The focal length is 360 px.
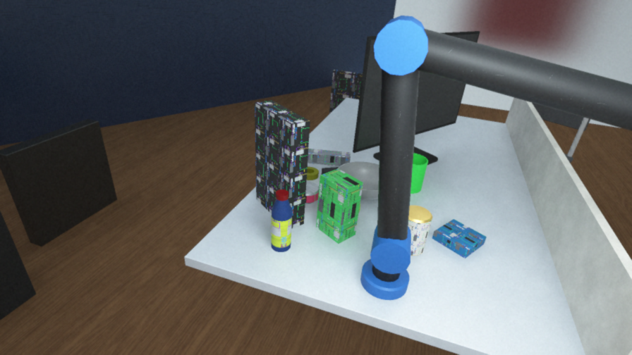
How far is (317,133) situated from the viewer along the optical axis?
62.63 inches

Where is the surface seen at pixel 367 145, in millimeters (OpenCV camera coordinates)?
(174, -109, 1232)

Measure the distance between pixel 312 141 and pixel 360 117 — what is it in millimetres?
389

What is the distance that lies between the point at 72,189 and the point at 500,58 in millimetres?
2306

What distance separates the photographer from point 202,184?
268.3 cm

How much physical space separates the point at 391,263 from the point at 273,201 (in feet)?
1.29

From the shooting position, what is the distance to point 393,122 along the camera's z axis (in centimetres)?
61.8

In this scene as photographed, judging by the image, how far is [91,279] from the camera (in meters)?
1.81

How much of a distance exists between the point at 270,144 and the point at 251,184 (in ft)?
6.03

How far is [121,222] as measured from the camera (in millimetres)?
2228

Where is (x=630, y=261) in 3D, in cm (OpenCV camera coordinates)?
(56.7, 15.2, 65.2)

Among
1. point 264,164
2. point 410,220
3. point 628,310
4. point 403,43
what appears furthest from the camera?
point 264,164

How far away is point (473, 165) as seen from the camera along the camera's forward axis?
1.41 m

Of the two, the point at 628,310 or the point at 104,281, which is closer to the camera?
the point at 628,310

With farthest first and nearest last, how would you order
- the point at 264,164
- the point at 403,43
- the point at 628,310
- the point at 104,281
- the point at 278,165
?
the point at 104,281 > the point at 264,164 > the point at 278,165 > the point at 628,310 > the point at 403,43

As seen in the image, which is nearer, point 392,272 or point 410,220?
point 392,272

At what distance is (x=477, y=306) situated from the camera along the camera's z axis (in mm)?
784

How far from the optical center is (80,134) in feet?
6.79

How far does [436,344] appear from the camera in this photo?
719mm

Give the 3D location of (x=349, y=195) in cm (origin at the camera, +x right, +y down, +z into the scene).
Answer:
(8.2, 4.4, 88.0)

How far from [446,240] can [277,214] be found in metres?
0.45

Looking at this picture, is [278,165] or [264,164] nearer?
[278,165]

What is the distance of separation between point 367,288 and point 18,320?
1.67 metres
